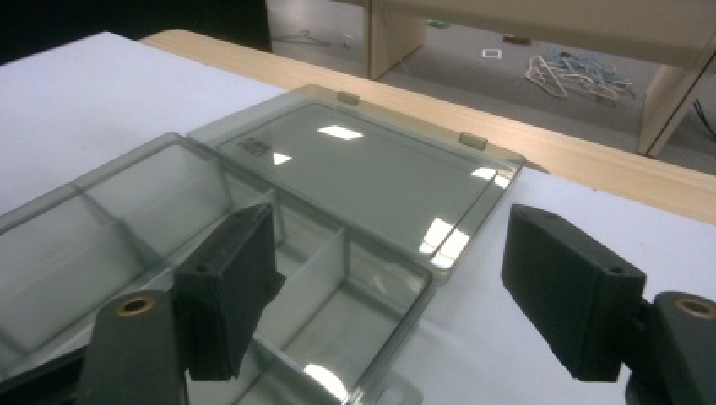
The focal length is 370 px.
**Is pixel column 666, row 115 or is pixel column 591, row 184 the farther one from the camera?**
pixel column 666, row 115

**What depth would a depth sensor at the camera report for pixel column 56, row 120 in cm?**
approximately 32.9 cm

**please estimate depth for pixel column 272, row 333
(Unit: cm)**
approximately 16.2 cm

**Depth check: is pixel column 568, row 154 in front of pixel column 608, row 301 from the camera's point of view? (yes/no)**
no

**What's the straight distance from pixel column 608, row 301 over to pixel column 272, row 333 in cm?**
approximately 13.3 cm

